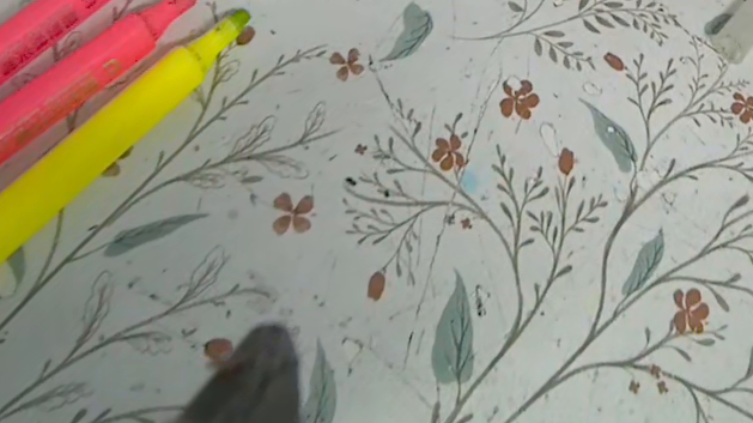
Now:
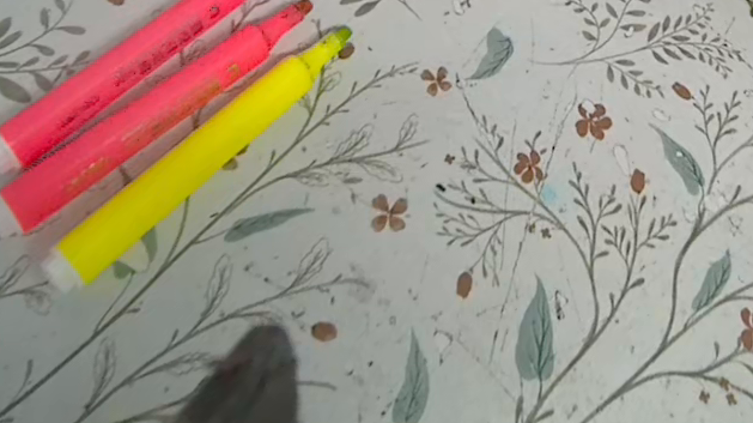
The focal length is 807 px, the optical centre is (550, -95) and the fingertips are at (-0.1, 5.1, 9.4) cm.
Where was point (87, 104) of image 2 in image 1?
out of view
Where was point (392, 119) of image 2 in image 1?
[296, 109]
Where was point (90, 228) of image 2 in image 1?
out of view
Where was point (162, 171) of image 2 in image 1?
[31, 183]
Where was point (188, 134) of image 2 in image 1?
[62, 139]
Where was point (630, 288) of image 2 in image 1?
[556, 277]
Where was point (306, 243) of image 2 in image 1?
[199, 252]
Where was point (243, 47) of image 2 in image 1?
[125, 38]
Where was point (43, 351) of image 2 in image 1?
out of view
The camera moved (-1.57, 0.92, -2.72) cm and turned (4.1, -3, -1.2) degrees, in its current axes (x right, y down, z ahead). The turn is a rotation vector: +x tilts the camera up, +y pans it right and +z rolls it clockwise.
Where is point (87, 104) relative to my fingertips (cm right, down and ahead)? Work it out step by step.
Match in image 1: out of view, so can't triangulate
Depth by eye ≈ 27.9 cm
Right of the camera ≈ -15.9 cm
Down from the camera ≈ 6.4 cm
Offset = (right, down, depth) − fingertips = (-15.9, 6.4, 27.9) − (-0.1, 5.1, 9.4) = (-15.8, 1.3, 18.5) cm
Would closing now pinch that exact spot? no
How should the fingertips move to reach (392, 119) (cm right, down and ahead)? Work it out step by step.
Match in image 1: (296, 109)
Lens distortion: small
Corrected for the turn = (296, 109) rotated by (-4.1, 3, 1.2) degrees = (332, 163)
Shift in x = 332 − 392 = -60 px
Pixels from centre = 332 − 550 = -218 px
Depth = (focal length × move right − pixels from centre × move ahead) / shift = (807 × (-1.57) − (-218) × (-2.72)) / (-60) = (-1266.99 − 592.96) / (-60) = -1859.95 / (-60) = 31.0 cm
Right of the camera ≈ -6.1 cm
Down from the camera ≈ 7.7 cm
Offset = (right, down, depth) − fingertips = (-6.1, 7.7, 31.0) − (-0.1, 5.1, 9.4) = (-6.0, 2.6, 21.6) cm
Would closing now pinch that exact spot? no
